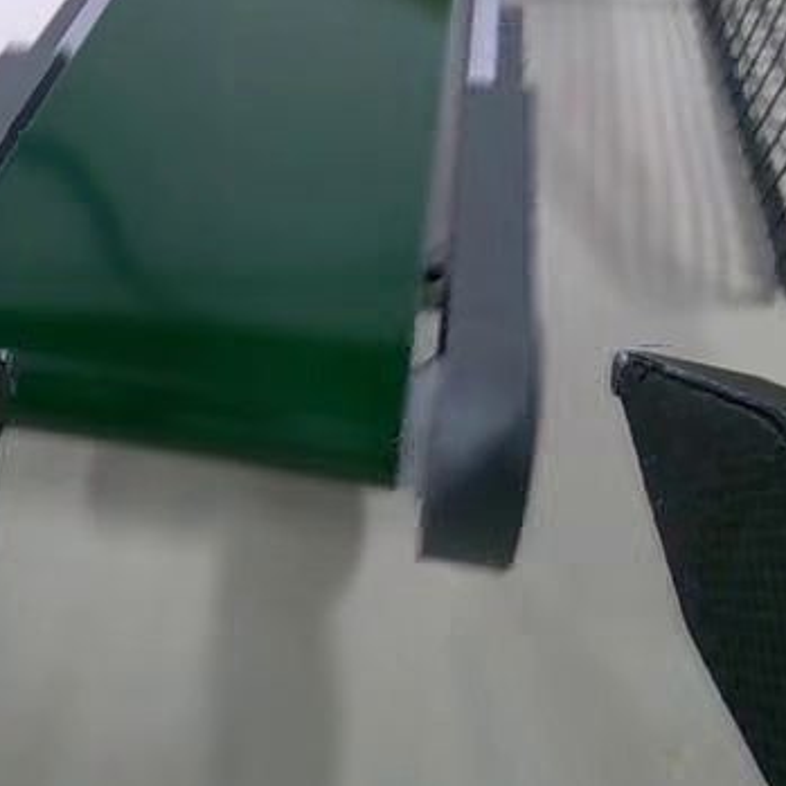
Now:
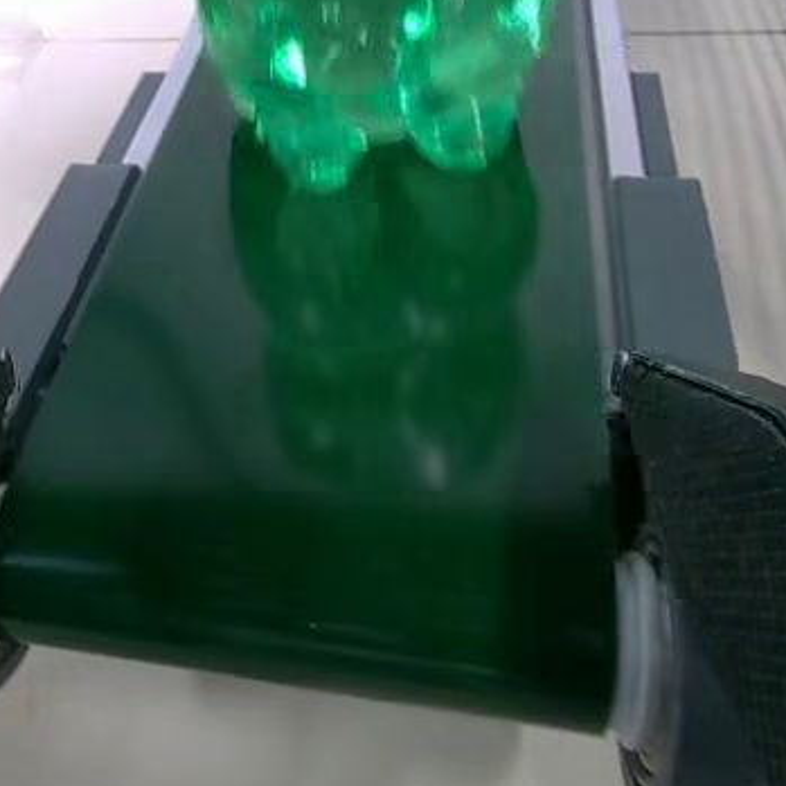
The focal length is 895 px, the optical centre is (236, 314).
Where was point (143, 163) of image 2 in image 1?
[70, 53]
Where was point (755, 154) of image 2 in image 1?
[630, 106]
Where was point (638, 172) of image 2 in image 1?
[489, 80]
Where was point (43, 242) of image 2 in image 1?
out of view
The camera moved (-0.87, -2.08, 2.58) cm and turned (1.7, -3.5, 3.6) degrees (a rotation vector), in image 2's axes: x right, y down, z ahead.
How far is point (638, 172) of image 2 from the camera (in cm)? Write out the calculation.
In image 1: (489, 80)
Lens distortion: small
With the camera's turn undone = (489, 80) rotated by (-1.7, 3.5, -3.6) degrees = (532, 87)
Parallax in x = 532 - 638 = -106 px
Pixels from centre = 532 - 236 = 296 px
Depth = (focal length · move right - pixels from centre · move ahead) / parallax = (895 · (-0.87) - 296 · 2.58) / (-106) = (-778.65 - 763.68) / (-106) = -1542.33 / (-106) = 14.6 cm
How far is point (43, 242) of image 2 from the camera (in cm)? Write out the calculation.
In image 1: out of view, so can't triangulate
Estimated depth ≈ 15.5 cm
